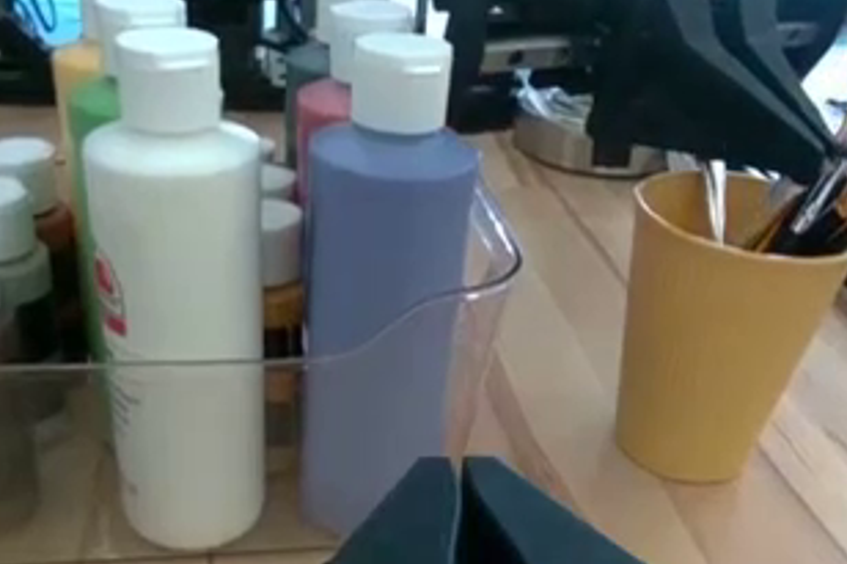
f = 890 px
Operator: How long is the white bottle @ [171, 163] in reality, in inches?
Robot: 6.4 inches.
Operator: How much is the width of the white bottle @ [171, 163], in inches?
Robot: 1.8 inches.
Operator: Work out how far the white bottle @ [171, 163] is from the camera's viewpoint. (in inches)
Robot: 9.0 inches.
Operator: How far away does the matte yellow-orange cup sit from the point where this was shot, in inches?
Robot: 11.9 inches.
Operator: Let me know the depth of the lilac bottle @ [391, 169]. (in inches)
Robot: 9.5 inches.
